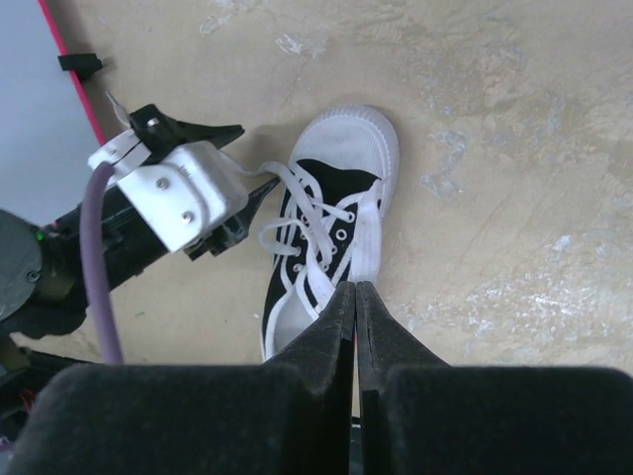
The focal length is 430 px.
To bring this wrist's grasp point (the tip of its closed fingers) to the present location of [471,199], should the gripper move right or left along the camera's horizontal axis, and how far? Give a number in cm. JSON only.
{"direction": "right", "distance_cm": 11.7}

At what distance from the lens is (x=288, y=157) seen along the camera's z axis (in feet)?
1.31

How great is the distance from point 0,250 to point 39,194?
23.6 centimetres

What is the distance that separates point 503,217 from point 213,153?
9.45 inches

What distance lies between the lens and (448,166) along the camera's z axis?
0.35 m

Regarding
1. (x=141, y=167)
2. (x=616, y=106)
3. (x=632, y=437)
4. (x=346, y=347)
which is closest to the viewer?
(x=632, y=437)

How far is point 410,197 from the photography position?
369 millimetres

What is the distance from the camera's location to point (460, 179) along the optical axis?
1.155ft

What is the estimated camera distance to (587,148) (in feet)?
1.03

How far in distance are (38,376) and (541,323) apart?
58.6 centimetres

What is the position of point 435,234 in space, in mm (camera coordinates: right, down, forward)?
(105, -3, 370)

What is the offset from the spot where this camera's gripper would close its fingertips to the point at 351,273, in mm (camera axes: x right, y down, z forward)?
(14, 11, 188)

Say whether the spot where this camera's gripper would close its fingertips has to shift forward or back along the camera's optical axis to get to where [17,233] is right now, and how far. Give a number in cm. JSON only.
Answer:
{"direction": "forward", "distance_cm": 5.8}

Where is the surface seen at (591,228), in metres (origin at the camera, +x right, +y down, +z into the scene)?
(0.223, -0.008, 0.325)

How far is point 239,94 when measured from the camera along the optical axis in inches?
15.77

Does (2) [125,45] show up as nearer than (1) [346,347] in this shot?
No

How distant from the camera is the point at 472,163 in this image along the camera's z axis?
34.6cm

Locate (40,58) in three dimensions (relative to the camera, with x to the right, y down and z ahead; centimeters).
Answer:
(-24.8, -16.1, 41.4)

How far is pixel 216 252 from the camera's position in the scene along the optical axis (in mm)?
327

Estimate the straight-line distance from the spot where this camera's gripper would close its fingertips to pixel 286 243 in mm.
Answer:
207

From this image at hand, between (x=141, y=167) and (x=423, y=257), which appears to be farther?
(x=423, y=257)

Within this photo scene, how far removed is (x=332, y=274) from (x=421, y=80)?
173 mm

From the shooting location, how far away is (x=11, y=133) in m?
0.40

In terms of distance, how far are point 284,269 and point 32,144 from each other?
25.9 centimetres

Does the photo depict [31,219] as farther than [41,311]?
Yes

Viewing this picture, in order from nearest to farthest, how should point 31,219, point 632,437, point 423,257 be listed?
point 632,437 < point 423,257 < point 31,219

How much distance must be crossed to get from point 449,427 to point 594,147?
35.9 cm
